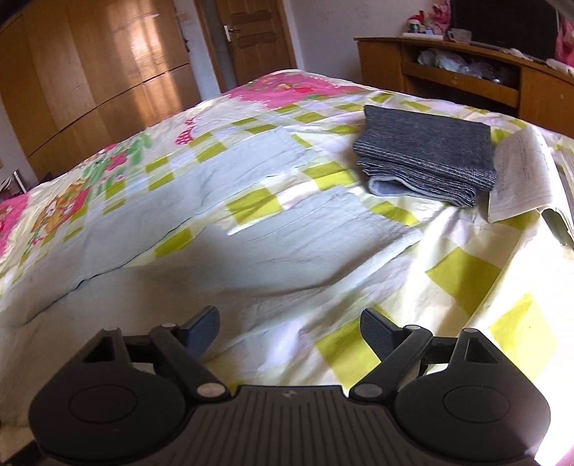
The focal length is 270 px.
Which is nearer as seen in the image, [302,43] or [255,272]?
[255,272]

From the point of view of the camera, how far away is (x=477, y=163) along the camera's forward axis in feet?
0.854

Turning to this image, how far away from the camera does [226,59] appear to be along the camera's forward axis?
84.84 inches

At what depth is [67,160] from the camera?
1594 mm

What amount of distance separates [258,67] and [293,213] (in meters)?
2.612

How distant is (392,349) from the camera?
10.0 cm

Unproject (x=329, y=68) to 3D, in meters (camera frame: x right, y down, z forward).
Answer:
(0.396, -1.774, 2.187)

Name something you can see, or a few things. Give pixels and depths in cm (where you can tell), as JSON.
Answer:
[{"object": "open booklet", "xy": [520, 179]}, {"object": "folded garment", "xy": [427, 157], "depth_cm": 27.4}, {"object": "pants", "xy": [222, 251], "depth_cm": 27.5}]

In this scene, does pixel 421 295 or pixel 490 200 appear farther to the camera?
pixel 490 200

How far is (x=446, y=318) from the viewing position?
175mm

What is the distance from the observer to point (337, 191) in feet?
1.037

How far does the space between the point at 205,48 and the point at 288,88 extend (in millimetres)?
2051

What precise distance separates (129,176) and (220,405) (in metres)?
0.631

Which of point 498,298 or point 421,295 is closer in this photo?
point 498,298

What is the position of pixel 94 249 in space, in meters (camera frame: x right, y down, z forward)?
(-0.306, 0.001, 0.344)

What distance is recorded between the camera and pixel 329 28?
181.2 cm

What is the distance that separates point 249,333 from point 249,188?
212 millimetres

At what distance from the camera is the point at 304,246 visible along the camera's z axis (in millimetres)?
263
